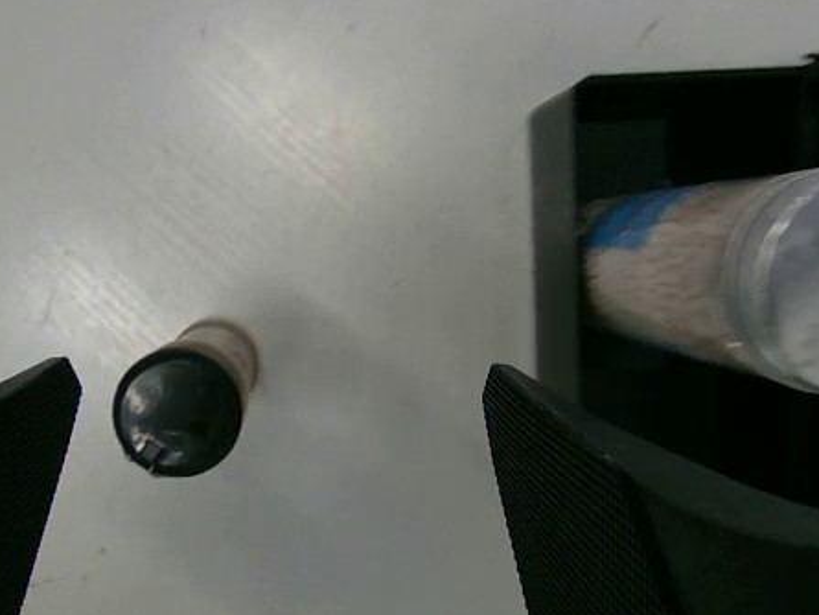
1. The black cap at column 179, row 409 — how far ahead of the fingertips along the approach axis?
2.9 cm
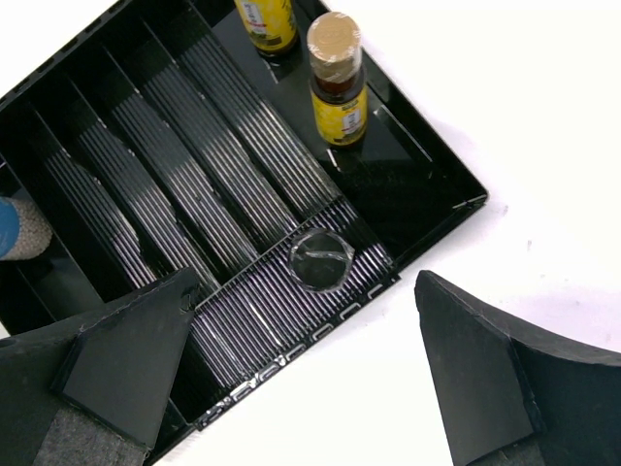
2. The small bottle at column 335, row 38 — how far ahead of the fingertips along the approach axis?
12.4 cm
